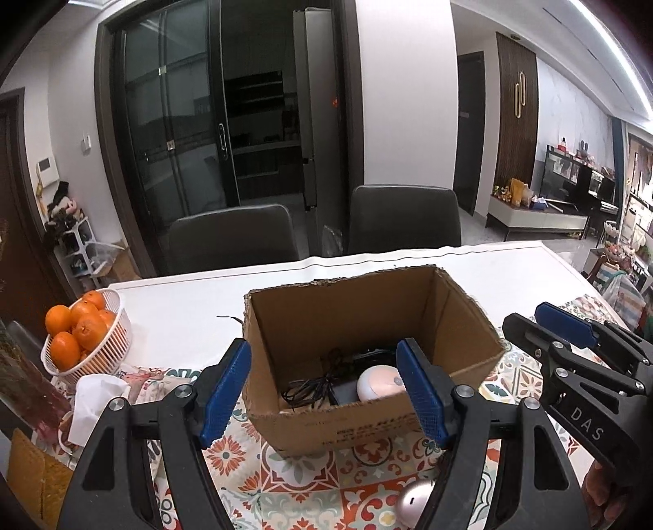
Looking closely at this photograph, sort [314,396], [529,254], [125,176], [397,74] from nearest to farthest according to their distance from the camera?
[314,396]
[529,254]
[397,74]
[125,176]

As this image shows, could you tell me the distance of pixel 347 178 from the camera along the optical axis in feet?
4.800

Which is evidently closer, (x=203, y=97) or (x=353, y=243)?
(x=353, y=243)

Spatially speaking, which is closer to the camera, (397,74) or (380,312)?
(380,312)

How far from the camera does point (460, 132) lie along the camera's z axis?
8.284 feet

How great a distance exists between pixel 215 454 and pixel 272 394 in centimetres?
12.0

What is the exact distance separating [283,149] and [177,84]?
1947mm

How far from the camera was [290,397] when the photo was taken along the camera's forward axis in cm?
29.3

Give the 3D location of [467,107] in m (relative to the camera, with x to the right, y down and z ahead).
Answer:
(1.782, -2.107, 2.195)

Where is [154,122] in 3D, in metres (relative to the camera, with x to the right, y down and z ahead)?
(-0.989, -0.906, 1.002)

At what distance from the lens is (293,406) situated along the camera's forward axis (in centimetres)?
28.9

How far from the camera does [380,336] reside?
343mm

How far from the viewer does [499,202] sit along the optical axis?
2.028 m

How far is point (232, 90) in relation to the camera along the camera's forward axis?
2298 mm

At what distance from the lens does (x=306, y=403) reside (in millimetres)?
291

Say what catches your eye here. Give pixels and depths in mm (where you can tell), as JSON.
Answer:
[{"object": "pale pink dome", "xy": [379, 383], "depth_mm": 266}, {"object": "cardboard box", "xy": [367, 424], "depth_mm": 193}, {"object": "counter", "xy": [179, 314], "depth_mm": 459}, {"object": "black cable", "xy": [309, 387]}, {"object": "white tissue", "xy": [100, 395]}]

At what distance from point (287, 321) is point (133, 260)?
5.471 ft

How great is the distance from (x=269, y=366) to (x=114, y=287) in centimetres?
61.7
